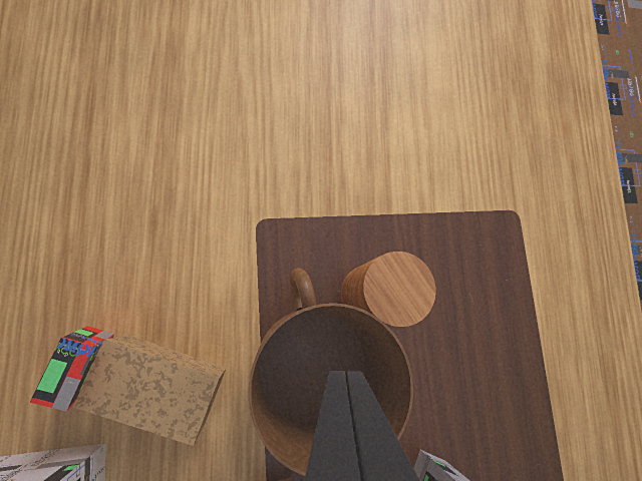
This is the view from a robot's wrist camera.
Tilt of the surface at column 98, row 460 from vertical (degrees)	0
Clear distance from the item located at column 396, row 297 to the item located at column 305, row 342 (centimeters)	0.5
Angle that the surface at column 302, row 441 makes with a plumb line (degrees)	1
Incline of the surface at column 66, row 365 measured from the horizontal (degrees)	12
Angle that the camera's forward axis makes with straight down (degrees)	13
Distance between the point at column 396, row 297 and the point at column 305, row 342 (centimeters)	10.3
